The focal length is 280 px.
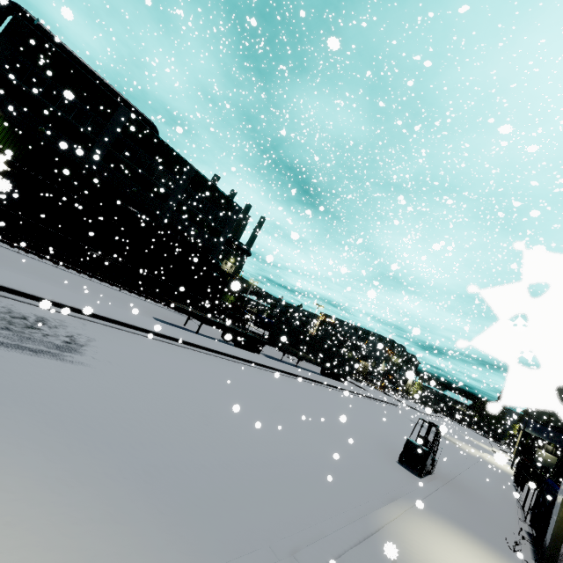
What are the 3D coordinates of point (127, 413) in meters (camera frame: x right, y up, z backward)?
(-3.42, -2.91, -6.23)

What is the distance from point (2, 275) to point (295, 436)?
12.5m

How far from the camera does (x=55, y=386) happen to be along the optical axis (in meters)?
5.91

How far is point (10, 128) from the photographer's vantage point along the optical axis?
72.8 feet

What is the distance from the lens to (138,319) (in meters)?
14.6

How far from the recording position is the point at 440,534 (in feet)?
23.5

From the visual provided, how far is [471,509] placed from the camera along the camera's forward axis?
10398 millimetres

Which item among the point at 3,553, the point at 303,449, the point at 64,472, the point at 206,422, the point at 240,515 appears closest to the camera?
the point at 3,553

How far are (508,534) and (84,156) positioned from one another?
1438 inches

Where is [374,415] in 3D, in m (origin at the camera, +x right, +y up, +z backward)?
(7.69, -11.11, -23.31)

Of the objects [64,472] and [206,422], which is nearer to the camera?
[64,472]

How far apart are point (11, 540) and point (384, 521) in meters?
6.79

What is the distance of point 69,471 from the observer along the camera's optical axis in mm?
4043

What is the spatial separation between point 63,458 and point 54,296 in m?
9.57

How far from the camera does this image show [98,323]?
37.9 ft

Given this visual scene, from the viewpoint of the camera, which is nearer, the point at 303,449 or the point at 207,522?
the point at 207,522

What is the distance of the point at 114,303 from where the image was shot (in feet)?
60.2

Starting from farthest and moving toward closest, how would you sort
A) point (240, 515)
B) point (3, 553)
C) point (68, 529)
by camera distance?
point (240, 515) > point (68, 529) > point (3, 553)

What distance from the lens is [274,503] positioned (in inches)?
221

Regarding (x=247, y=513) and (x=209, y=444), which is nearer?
(x=247, y=513)

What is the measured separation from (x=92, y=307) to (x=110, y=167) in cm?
2078

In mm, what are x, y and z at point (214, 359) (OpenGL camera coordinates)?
(-3672, -4248, -15359)

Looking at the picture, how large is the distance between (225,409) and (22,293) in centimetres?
834
